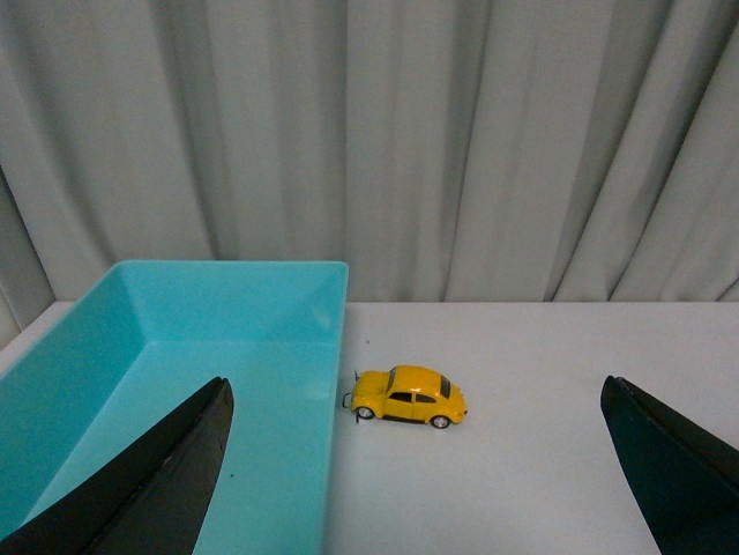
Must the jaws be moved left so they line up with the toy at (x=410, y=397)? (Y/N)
N
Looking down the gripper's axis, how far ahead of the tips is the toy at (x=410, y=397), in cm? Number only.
23.6
